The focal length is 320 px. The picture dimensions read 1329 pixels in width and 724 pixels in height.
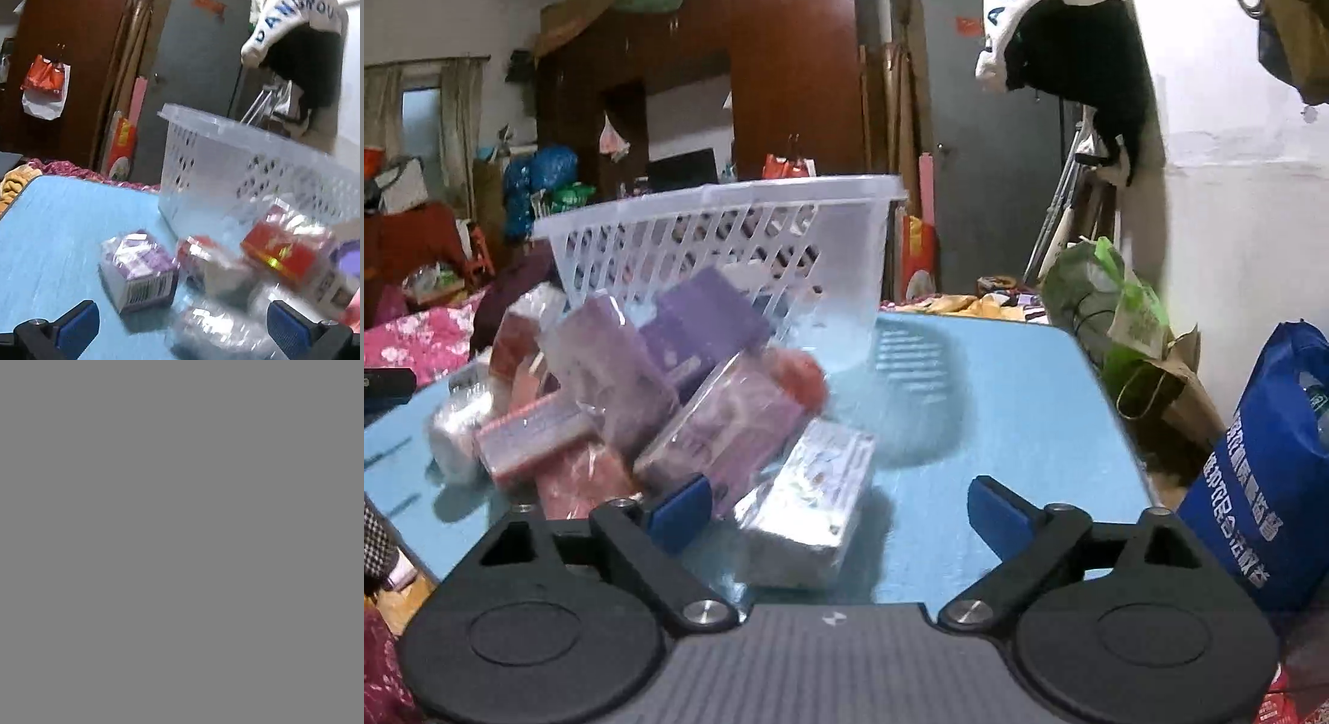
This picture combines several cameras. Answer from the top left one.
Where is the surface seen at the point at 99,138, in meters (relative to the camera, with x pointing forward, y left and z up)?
(2.422, 0.628, 0.338)

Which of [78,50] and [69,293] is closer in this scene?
[69,293]

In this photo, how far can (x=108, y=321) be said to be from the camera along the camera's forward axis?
0.18 metres

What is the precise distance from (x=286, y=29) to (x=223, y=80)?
156.9 centimetres

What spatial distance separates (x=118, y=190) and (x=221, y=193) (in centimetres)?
18.4

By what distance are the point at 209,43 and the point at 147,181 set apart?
1.33 metres

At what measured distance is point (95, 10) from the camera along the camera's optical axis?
2029 millimetres

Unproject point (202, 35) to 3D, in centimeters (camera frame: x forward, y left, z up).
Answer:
(250.0, -18.9, 124.4)

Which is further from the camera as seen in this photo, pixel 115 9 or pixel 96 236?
pixel 115 9

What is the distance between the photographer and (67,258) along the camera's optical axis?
239 millimetres

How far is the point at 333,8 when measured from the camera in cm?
126.2

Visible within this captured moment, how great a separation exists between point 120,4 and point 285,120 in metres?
1.49

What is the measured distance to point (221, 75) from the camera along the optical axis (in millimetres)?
2650

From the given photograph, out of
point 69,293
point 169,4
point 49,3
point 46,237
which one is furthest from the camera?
point 169,4

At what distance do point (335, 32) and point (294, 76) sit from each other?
14.30 inches

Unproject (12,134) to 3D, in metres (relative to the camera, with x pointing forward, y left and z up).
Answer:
(2.158, 1.262, 0.392)

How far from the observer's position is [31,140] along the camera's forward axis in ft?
7.23

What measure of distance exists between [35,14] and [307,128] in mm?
2021

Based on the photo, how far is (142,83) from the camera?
2585 mm

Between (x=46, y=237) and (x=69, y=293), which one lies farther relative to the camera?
(x=46, y=237)

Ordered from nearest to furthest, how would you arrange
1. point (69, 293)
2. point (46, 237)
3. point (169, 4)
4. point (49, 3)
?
point (69, 293)
point (46, 237)
point (49, 3)
point (169, 4)

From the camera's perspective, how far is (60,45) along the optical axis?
2066 millimetres

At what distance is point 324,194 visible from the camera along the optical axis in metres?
0.31
